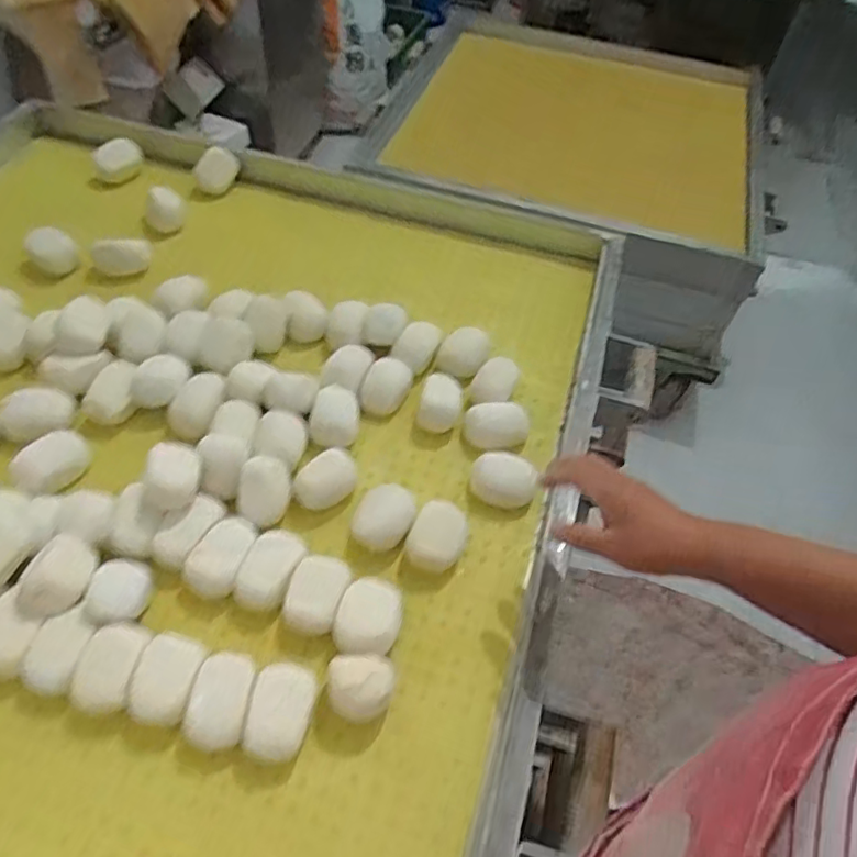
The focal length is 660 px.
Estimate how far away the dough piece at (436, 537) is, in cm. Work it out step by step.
Opposite edges: (454, 504), (422, 571)
Real span ≈ 7.9 cm
Span in the image = √((454 − 422)² + (571 − 504)²) = 74 px
Depth = focal length × real span / span in the image = 660 × 7.9 / 74 = 70.5 cm
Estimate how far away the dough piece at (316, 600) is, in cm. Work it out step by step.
Opposite edges: (330, 557), (298, 633)
Real span ≈ 8.0 cm
Span in the image = √((330 − 298)² + (633 − 557)²) = 82 px
Depth = focal length × real span / span in the image = 660 × 8.0 / 82 = 64.4 cm
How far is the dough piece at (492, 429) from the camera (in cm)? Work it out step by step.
Opposite edges: (462, 426), (529, 426)
Real span ≈ 7.9 cm
Span in the image = 529 − 462 = 67 px
Depth = focal length × real span / span in the image = 660 × 7.9 / 67 = 77.8 cm
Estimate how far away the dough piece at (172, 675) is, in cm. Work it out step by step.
Opposite edges: (180, 636), (144, 724)
Real span ≈ 8.4 cm
Span in the image = √((180 − 144)² + (724 − 636)²) = 95 px
Depth = focal length × real span / span in the image = 660 × 8.4 / 95 = 58.4 cm
